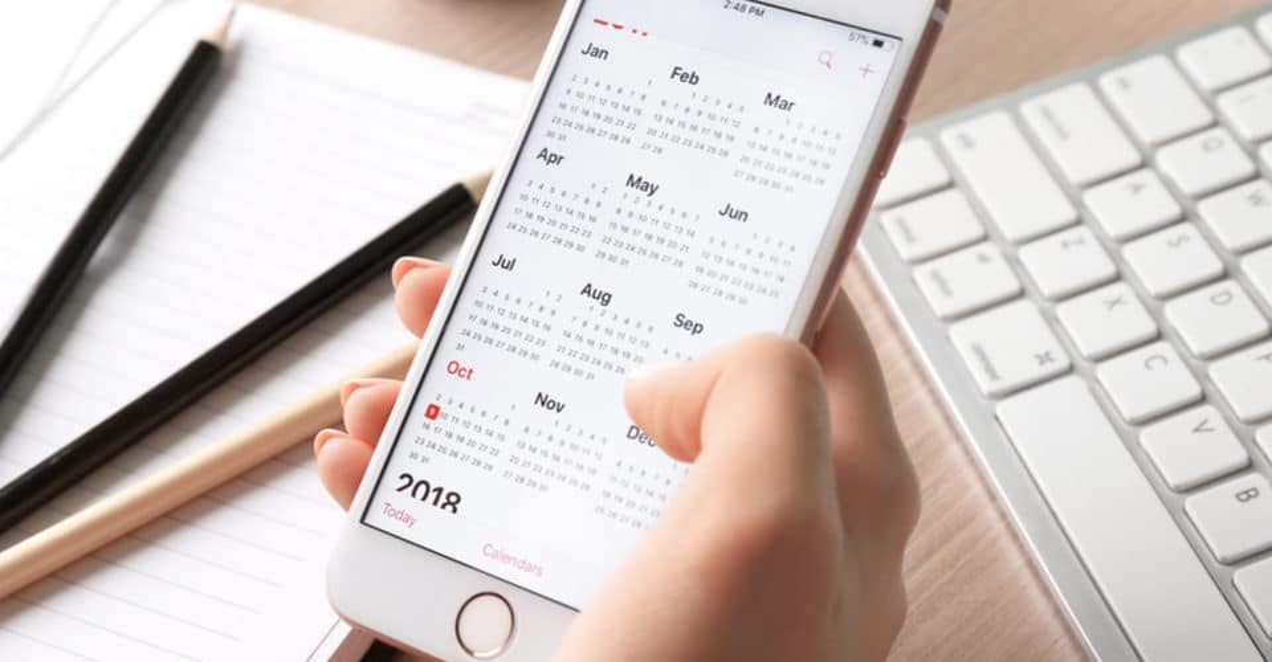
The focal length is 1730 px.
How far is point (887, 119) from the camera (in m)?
0.395
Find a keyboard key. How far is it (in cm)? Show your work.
Position in the image: (1008, 178)
Edges: (962, 123), (1054, 231)
Size in the image = √((1054 − 962)² + (231 − 123)²) = 142 px
Actual size ≈ 3.8 cm
Distance = focal length × actual size ÷ size in the image = 1730 × 3.8 ÷ 142 = 46.3 cm
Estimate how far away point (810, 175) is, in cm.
39.4
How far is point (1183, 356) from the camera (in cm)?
42.8
